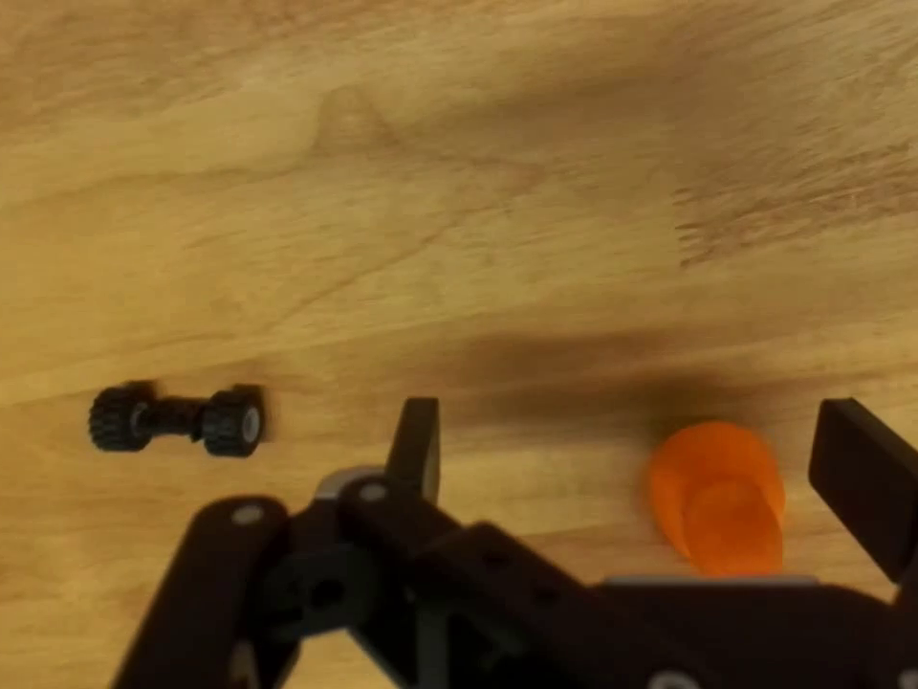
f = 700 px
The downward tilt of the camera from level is 70°.
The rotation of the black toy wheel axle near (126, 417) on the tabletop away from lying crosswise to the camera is 2°.
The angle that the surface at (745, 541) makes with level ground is 21°.
